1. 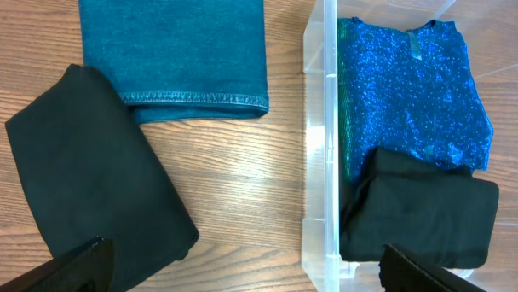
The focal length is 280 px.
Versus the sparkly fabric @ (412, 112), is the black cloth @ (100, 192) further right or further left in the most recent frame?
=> Left.
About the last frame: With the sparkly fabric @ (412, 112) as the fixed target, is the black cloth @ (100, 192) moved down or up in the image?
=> Up.
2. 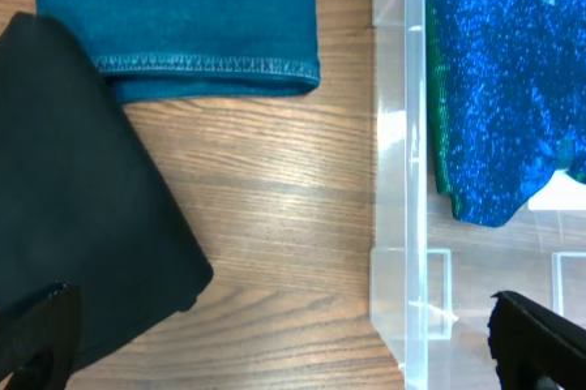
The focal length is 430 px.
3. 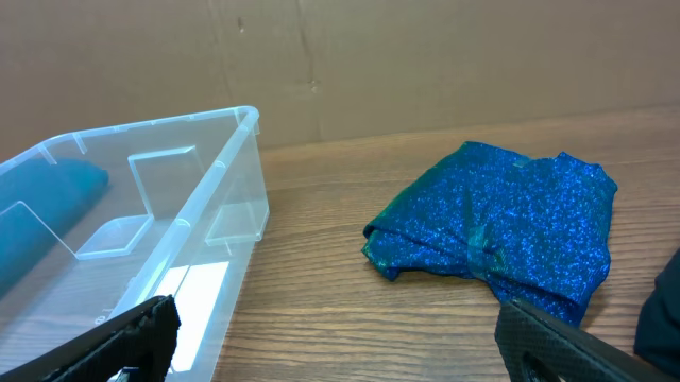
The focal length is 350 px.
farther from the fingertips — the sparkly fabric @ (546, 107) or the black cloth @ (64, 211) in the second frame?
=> The sparkly fabric.
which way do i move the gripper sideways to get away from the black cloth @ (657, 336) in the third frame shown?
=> Left.
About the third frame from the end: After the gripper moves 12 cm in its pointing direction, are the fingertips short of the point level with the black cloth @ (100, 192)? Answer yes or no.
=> Yes.
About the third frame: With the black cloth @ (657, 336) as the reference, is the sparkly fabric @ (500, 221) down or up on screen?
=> Up.
